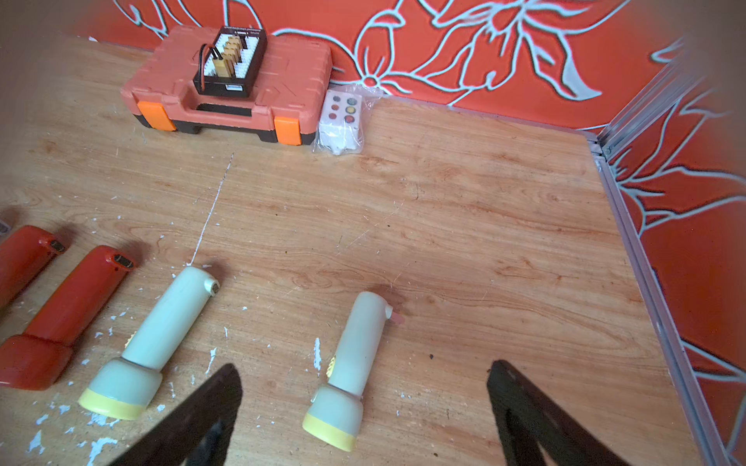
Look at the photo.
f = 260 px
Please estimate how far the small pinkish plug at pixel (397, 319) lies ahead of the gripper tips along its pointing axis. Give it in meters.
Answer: 0.144
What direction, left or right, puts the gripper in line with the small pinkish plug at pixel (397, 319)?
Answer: right
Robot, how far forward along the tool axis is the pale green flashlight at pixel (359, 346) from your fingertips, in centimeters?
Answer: 10.9
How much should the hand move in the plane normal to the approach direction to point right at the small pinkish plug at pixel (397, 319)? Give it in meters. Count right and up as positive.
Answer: 0.033, -0.117
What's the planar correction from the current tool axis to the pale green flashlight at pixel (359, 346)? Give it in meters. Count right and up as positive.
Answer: -0.007, -0.114
